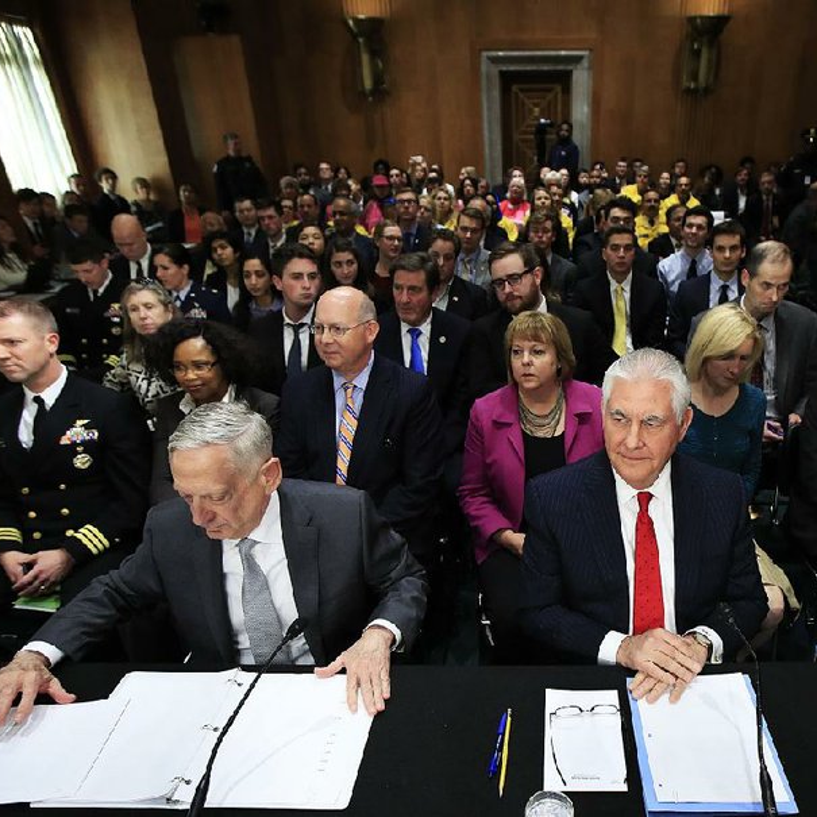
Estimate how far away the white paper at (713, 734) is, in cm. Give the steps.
Opposite edges: (630, 697), (797, 812)
Real span parallel to the image plane ≈ 40.2 cm
Apparent span = sqrt((797 - 630)^2 + (812 - 697)^2) = 203 px
Focal length ≈ 640 px
Depth = focal length * real span / apparent span = 640 * 40.2 / 203 = 126.7 cm
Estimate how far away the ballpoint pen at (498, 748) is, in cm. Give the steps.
Opposite edges: (505, 711), (491, 777)
Real span parallel to the image plane ≈ 13.3 cm
Apparent span = sqrt((505 - 491)^2 + (777 - 711)^2) = 67 px
Depth = focal length * real span / apparent span = 640 * 13.3 / 67 = 127.0 cm
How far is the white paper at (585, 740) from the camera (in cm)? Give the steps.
Opposite edges: (585, 690), (585, 792)
Real span parallel to the image plane ≈ 20.4 cm
Apparent span = 792 - 690 = 102 px
Depth = focal length * real span / apparent span = 640 * 20.4 / 102 = 128.0 cm
